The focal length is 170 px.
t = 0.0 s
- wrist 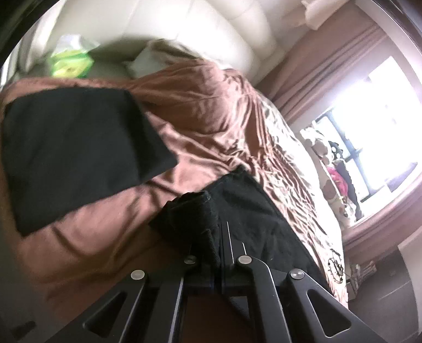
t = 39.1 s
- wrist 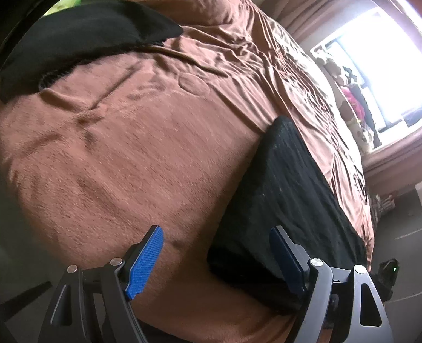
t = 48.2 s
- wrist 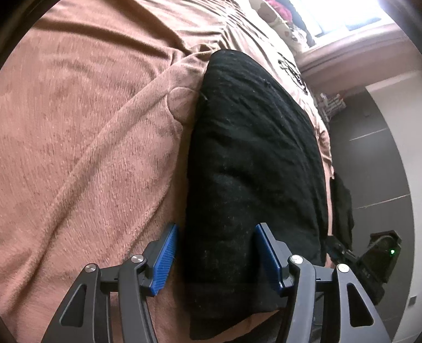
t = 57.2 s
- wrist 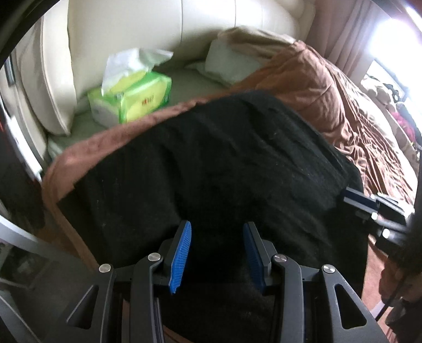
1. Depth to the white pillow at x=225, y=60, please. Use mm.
378 mm
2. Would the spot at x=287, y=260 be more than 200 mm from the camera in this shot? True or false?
false
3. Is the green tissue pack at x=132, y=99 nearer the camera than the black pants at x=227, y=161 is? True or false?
false
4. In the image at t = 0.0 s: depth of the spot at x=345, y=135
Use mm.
1740 mm
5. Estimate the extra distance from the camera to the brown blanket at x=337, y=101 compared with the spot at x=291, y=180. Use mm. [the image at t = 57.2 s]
180 mm
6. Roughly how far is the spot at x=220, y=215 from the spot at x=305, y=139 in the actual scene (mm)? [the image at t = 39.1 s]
352 mm
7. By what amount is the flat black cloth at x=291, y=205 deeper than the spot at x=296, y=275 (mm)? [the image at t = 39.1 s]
150 mm
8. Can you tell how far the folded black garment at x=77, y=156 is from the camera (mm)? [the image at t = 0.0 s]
174 mm
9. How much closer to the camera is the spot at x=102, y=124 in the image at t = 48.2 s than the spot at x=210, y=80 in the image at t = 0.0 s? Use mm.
346 mm
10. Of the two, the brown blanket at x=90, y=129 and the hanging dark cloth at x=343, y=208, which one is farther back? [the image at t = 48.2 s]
the hanging dark cloth
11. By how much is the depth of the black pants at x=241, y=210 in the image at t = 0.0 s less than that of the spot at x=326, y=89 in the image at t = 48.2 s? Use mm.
891 mm
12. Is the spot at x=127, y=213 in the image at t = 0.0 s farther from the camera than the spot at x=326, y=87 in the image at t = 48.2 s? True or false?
false
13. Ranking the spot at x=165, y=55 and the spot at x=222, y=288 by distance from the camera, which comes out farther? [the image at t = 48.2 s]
the spot at x=165, y=55
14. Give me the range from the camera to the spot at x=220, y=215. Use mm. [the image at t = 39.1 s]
164 mm
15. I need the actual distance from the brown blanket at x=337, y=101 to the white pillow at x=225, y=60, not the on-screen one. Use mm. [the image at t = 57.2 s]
322 mm
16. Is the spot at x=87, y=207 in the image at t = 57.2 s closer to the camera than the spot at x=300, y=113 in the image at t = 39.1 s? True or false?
true
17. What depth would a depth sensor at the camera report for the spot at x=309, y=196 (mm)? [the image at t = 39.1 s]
255 mm
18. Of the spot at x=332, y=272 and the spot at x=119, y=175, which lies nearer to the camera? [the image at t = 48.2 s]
the spot at x=332, y=272
